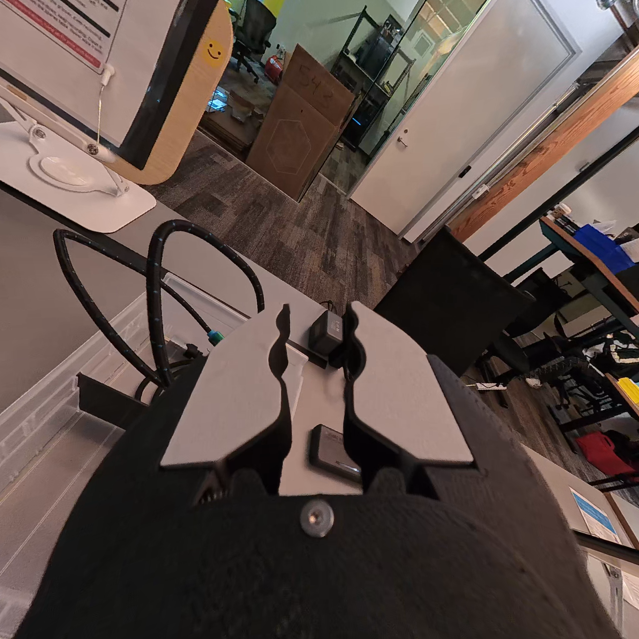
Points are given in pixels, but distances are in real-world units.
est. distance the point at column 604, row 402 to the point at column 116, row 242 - 5.55 m
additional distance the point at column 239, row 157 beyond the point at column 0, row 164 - 2.22 m
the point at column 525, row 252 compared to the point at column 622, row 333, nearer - The point at column 622, row 333
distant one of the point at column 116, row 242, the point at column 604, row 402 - The point at column 604, row 402
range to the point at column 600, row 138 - 3.59 m
